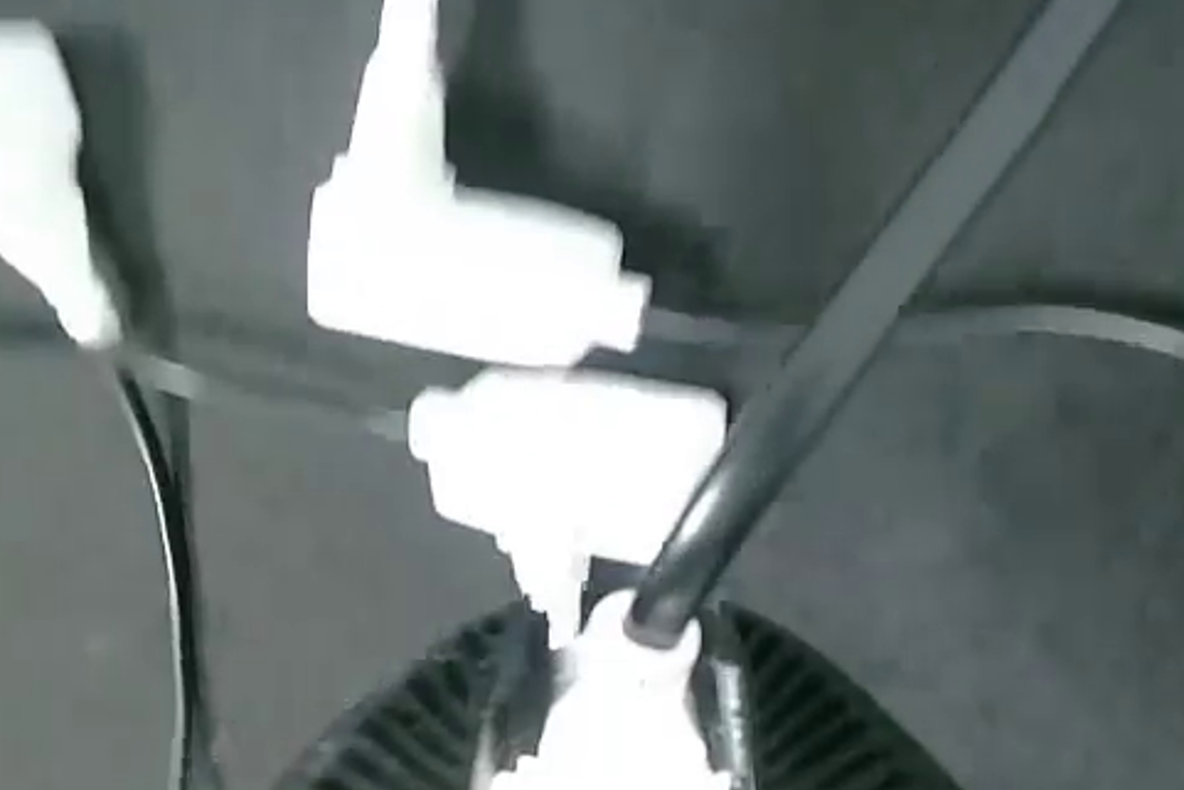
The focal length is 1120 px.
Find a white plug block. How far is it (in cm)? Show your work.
Location: (564, 441)
Edge pixels: (478, 531), (649, 379)
Span in the image = sqrt((649 - 478)^2 + (531 - 379)^2) = 229 px
Actual span: about 4.3 cm
Distance from the camera = focal length * actual span / span in the image = 1120 * 4.3 / 229 = 21.0 cm
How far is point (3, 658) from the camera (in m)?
0.298
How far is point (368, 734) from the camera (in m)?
0.104
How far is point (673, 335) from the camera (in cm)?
21.0
